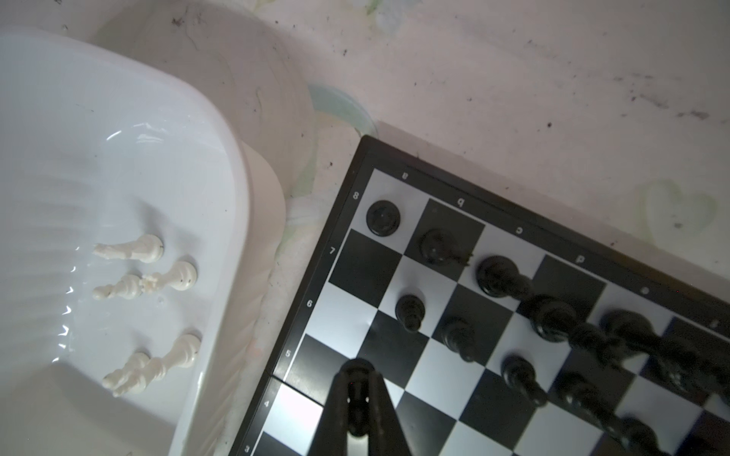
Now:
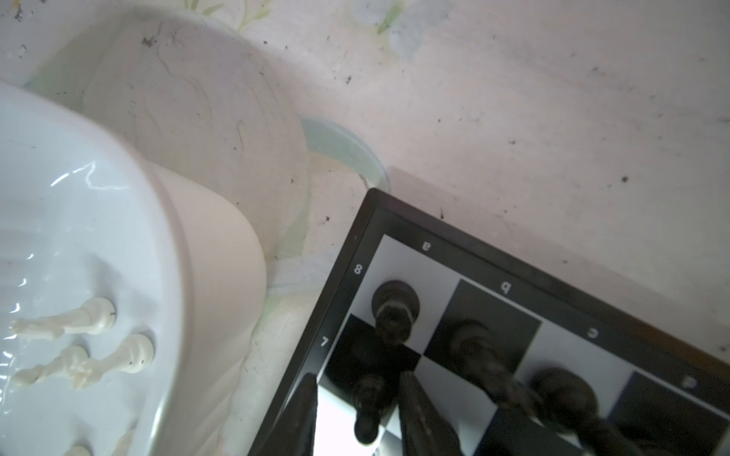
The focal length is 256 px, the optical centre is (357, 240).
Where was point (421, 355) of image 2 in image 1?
[402, 254]
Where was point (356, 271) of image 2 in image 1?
[354, 197]
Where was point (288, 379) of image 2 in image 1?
[305, 282]
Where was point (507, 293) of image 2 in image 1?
[461, 206]
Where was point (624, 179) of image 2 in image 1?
[549, 125]
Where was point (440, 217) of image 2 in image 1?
[416, 156]
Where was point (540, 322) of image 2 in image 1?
[484, 225]
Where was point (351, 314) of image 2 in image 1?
[351, 228]
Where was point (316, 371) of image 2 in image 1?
[326, 273]
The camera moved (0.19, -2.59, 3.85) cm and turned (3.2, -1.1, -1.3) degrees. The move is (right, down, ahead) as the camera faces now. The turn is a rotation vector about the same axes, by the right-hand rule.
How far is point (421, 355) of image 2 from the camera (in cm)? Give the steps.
In image 1: (402, 254)
Lens distortion: small, but non-square pixels can throw off triangulation
Depth by eye ≈ 10.0 cm
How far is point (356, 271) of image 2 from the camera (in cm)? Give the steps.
In image 1: (354, 197)
Lens distortion: small
Without the rotation = (354, 197) rotated by (-3.2, 1.1, 1.3) degrees = (360, 212)
Disparity in y = 212 − 271 = -59 px
Pixels from centre = 212 − 240 = -28 px
Depth = (focal length × move down − pixels from centre × move ahead) ÷ disparity = (256 × (-2.59) − (-28) × 3.85) ÷ (-59) = (-663.04 − (-107.8)) ÷ (-59) = -555.24 ÷ (-59) = 9.4 cm
